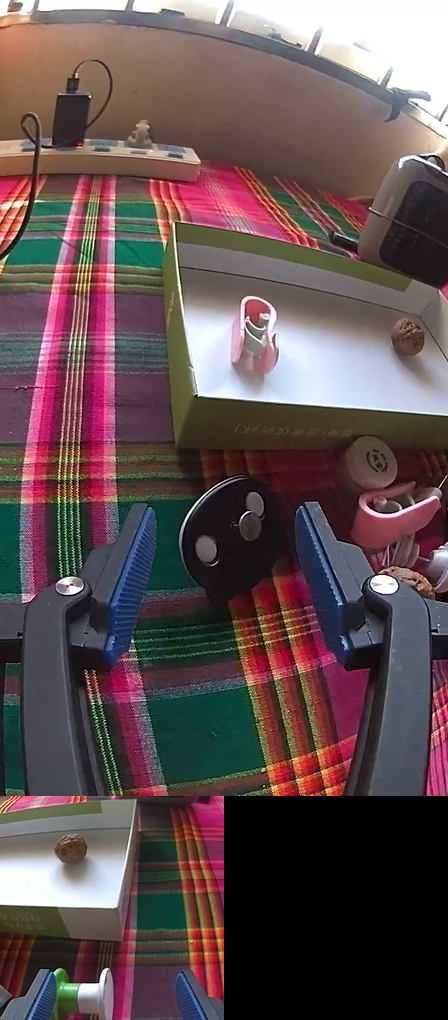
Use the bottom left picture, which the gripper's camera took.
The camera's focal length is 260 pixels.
What gripper opening do I need for the brown walnut at (71, 849)?
Options: 29 mm | 51 mm
Answer: 29 mm
Which is closer: the green-sided box at (16, 919), the brown walnut at (71, 849)?
Options: the brown walnut | the green-sided box
Answer: the green-sided box
